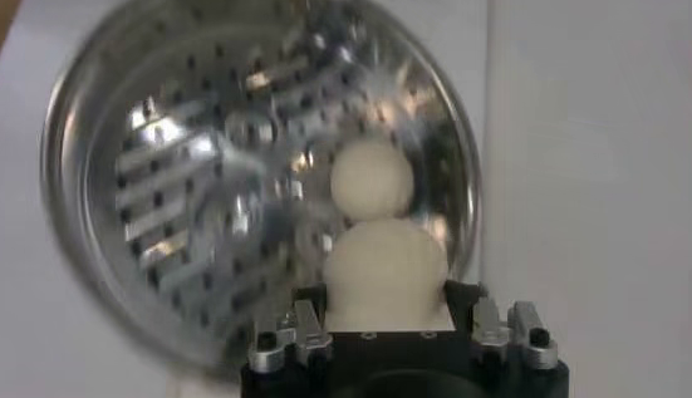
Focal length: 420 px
what is distance of the steamer at x=177, y=185 to the camera

32.0cm.

Are the camera and the spot at pixel x=240, y=256 separated by more than 22cm? Answer yes or no.

Yes.

Work out how far the spot at pixel x=141, y=187 is from the camera's viewpoint.

31.0cm.

